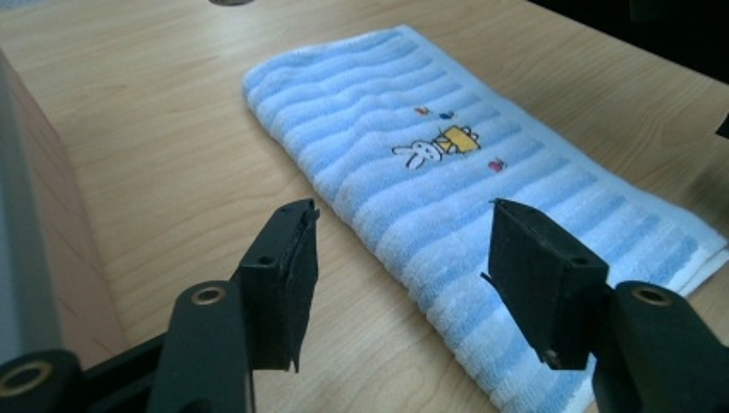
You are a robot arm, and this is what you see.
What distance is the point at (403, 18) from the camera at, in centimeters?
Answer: Around 35.7 centimeters.
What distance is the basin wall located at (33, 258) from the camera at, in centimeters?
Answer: Around 8.9 centimeters.
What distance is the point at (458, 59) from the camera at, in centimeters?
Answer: Around 31.3 centimeters.
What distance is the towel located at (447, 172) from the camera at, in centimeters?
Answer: Around 20.4 centimeters.
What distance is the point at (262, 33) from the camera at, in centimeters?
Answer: Around 33.1 centimeters.
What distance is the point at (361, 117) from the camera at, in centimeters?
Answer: Around 22.2 centimeters.
